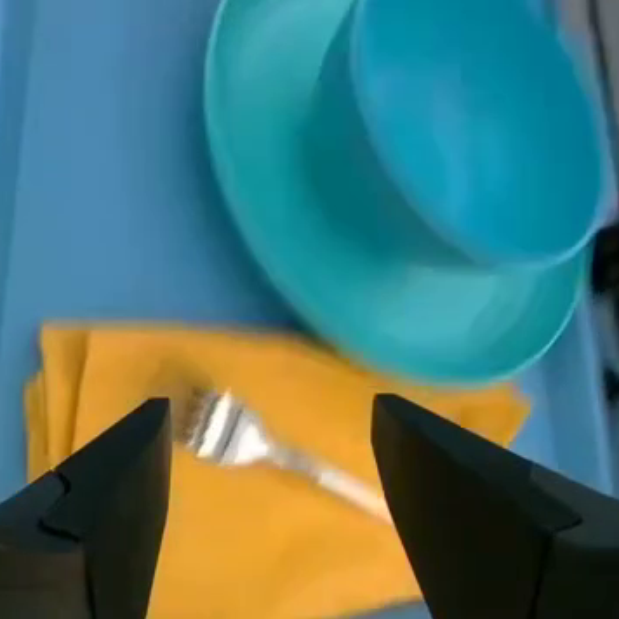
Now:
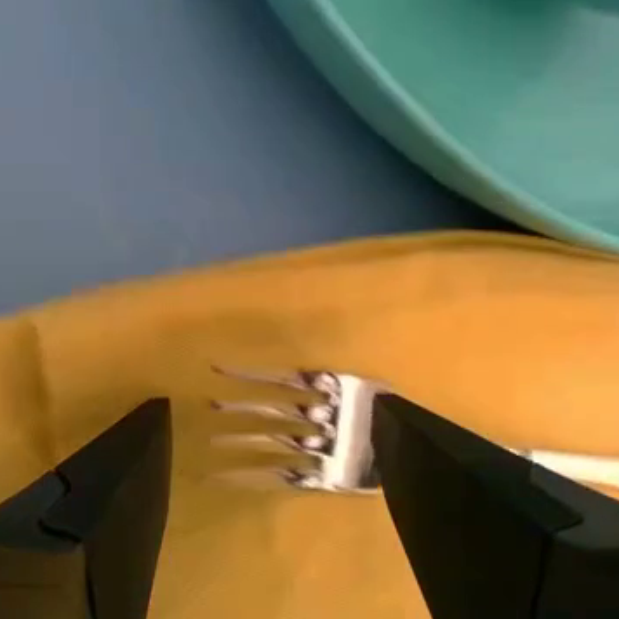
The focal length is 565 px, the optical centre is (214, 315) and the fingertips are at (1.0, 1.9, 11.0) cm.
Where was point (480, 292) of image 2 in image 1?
[306, 378]
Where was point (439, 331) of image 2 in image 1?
[284, 392]
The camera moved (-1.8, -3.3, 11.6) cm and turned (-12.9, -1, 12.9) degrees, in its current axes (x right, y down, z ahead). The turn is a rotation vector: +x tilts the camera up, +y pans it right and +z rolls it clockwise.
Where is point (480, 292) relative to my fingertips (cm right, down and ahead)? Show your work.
In image 1: (306, 378)
Lens distortion: small
With the camera's turn undone = (306, 378) rotated by (12.9, 1, -12.9) degrees = (314, 228)
Shift in x = 314 - 480 = -166 px
Pixels from centre = 314 - 214 = 100 px
Depth = (focal length * move right - pixels from centre * move ahead) / shift = (565 * (-1.8) - 100 * 11.6) / (-166) = (-1017 - 1160) / (-166) = -2177 / (-166) = 13.1 cm
Right of the camera = (x - centre x) * depth / focal length = (480 - 214) * 13.1 / 565 = 6.2 cm
Down from the camera = (y - centre y) * depth / focal length = (292 - 315) * 13.1 / 565 = -0.5 cm
From the fingertips = (right, down, depth) - fingertips = (6.2, -0.5, 13.1) - (1.0, 1.9, 11.0) = (5.2, -2.4, 2.1) cm
Between the fingers? no
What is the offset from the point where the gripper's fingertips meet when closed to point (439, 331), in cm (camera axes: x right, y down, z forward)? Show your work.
In image 1: (284, 392)
Lens distortion: small
With the camera's turn undone = (284, 392) rotated by (12.9, 1, -12.9) degrees = (295, 247)
Shift in x = 295 - 439 = -144 px
Pixels from centre = 295 - 214 = 81 px
Depth = (focal length * move right - pixels from centre * move ahead) / shift = (565 * (-1.8) - 81 * 11.6) / (-144) = (-1017 - 939.6) / (-144) = -1956.6 / (-144) = 13.6 cm
Right of the camera = (x - centre x) * depth / focal length = (439 - 214) * 13.6 / 565 = 5.4 cm
Down from the camera = (y - centre y) * depth / focal length = (331 - 315) * 13.6 / 565 = 0.4 cm
From the fingertips = (right, down, depth) - fingertips = (5.4, 0.4, 13.6) - (1.0, 1.9, 11.0) = (4.4, -1.5, 2.6) cm
Between the fingers? no
